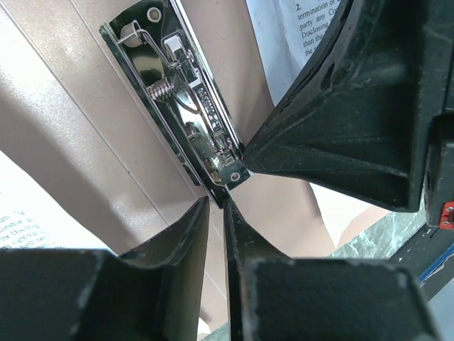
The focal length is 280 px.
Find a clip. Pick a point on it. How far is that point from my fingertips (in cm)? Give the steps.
Where the fingertips would meet: at (215, 205), depth ≈ 14.9 cm
Clip: at (150, 39), depth ≈ 11.1 cm
Ahead = object depth − fingertip depth = 11.1 − 14.9 = -3.8 cm
Right of the fingertips ≈ -2.5 cm
Down from the fingertips ≈ -7.1 cm
Distance = √(ahead² + right² + down²) = √((-3.8)² + (-2.5)² + (-7.1)²) = 8.4 cm
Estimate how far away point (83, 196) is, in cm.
13.0
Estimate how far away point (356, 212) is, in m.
0.20
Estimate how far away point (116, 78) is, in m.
0.11
